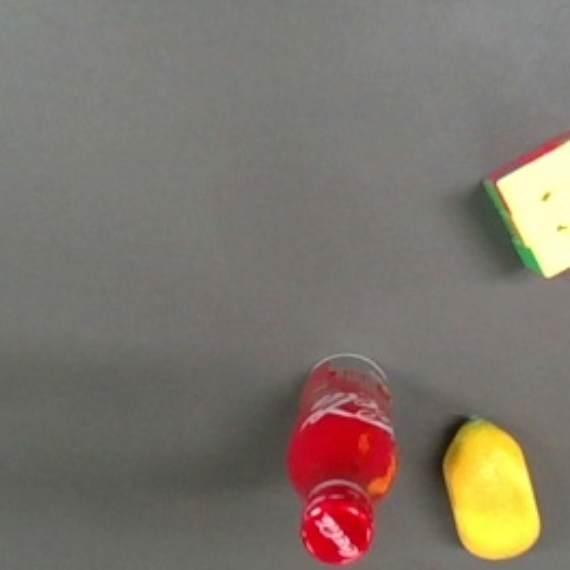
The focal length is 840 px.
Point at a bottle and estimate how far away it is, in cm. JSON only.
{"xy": [342, 458], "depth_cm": 35.8}
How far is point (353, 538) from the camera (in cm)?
31.5
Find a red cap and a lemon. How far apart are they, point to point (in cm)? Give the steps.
Red cap: at (337, 523), depth ≈ 31.4 cm
Lemon: at (484, 460), depth ≈ 46.3 cm
Gap across the image ≈ 8.4 cm
Depth gap = 46.3 − 31.4 = 14.9 cm
Straight-line distance = √(gap across the image² + depth gap²) = √(8.4² + 14.9²) = 17.1 cm
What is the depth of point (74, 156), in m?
0.472
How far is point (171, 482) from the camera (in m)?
0.515
